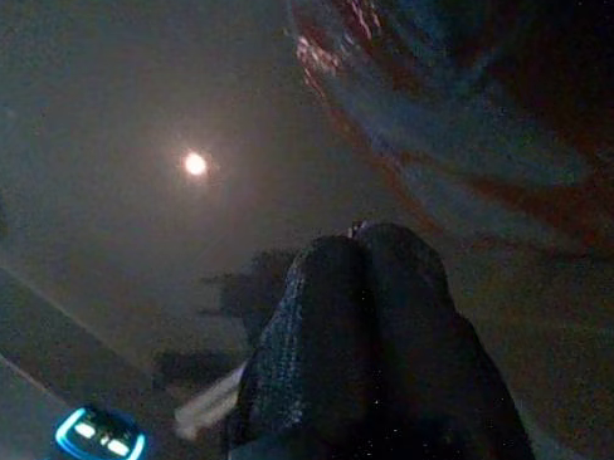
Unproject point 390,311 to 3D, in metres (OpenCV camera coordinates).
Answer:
(0.011, 0.011, 0.069)

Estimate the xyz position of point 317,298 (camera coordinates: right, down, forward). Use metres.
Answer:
(0.001, 0.009, 0.069)

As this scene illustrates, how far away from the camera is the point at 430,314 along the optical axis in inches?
2.69

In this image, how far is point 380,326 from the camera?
6.8cm

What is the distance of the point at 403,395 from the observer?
6.1 cm

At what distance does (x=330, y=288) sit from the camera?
2.77 inches

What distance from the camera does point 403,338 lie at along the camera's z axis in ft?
0.214

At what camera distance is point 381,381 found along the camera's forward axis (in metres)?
0.063

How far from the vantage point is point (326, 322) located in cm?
6.5

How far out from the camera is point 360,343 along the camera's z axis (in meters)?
0.064

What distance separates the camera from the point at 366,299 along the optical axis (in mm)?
73
